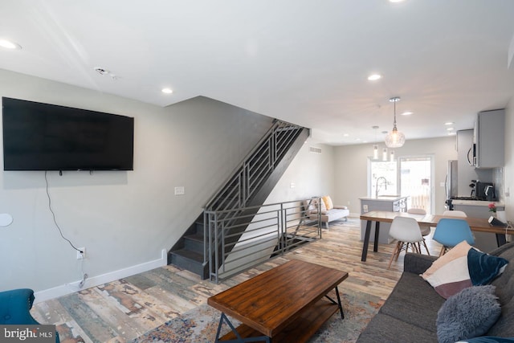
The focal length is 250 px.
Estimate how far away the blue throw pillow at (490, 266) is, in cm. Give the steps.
Edge pixels: (467, 262), (508, 262)
True size ≈ 30.1 cm
Apparent size = 508 − 467 = 41 px
Distance from the camera = focal length × true size ÷ apparent size = 250 × 30.1 ÷ 41 = 183.5 cm
